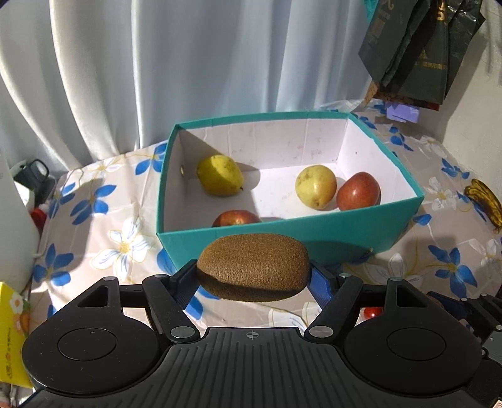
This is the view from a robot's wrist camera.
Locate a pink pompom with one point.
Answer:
I don't see any pink pompom in this image.
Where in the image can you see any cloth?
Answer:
(104, 220)
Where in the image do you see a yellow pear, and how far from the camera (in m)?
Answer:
(220, 176), 0.33 metres
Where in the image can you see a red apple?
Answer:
(358, 191)
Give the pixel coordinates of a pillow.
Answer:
I can't see the pillow here.
